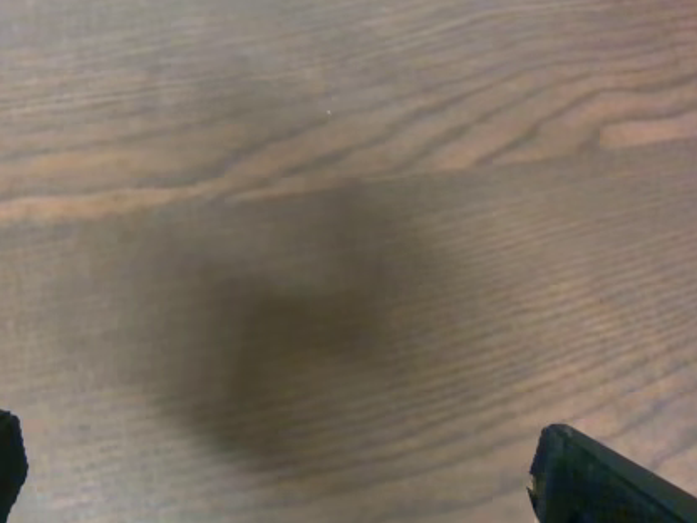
From where the camera is, is the spot at (186, 374) the more distant one compared to the spot at (342, 200)? Answer yes or no.
Answer:
No.
How far is the spot at (258, 243) from where the picture was taken?
Answer:
Around 27.7 centimetres.
In the actual world, the spot at (260, 94) is how far from the spot at (501, 260)?
Answer:
Around 16.6 centimetres.
please estimate depth for the spot at (501, 260)
Answer:
Around 29.8 centimetres.
Pick the nearer of the spot at (228, 371) and the spot at (260, 94).
Answer:
The spot at (228, 371).
What is the distance between the camera and the spot at (696, 198)?
Answer:
Around 33.9 centimetres.
Can you measure the spot at (342, 200) to the spot at (696, 198)?
Answer:
Around 20.5 centimetres.
Compute the norm of the vector from the spot at (258, 243) to the spot at (228, 371).
Answer:
Around 6.8 centimetres.
